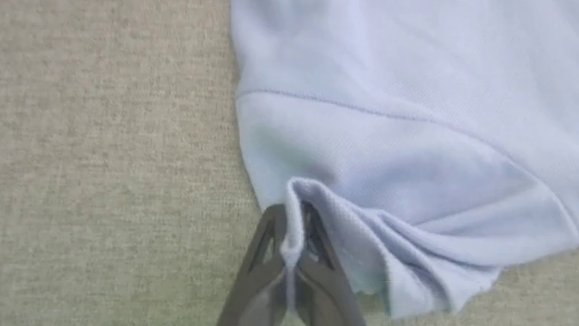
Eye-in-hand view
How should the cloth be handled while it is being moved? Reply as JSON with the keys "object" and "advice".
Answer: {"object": "cloth", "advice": "Keep a firm hold on the pinched edge and lift slowly so the fabric does not slip or bunch up further."}
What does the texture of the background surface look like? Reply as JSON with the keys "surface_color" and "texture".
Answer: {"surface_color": "beige", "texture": "woven, slightly mottled fabric"}
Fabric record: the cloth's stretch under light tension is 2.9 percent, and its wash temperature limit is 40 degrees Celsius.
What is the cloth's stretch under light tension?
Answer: The cloth's stretch under light tension is 2.9 percent.
How far is the garment at x=398, y=182 to pixel x=194, y=225? Answer in a sentence.
Answer: In the real scene, the garment at x=398, y=182 and pixel x=194, y=225 are separated by 7cm, point to point.
Find the depth of pixel x=149, y=208. Answer in a sentence.
Answer: The camera sees pixel x=149, y=208 at a depth of 13cm.
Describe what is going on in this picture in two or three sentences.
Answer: A dark gripper is pinching the edge of a pale blue piece of clothing, bunching the fabric between its fingers. The cloth lies on a beige, fabric-like surface, and a curved seam runs across it.
Estimate the distance between the camera and the garment at x=398, y=182. Answer in a sentence.
Answer: Along the camera's viewing axis, the garment at x=398, y=182 is 13cm out.
Compute the depth of pixel x=417, y=105 in camera coordinates. Answer in a sentence.
Answer: The estimated depth of pixel x=417, y=105 from the camera is 14cm.
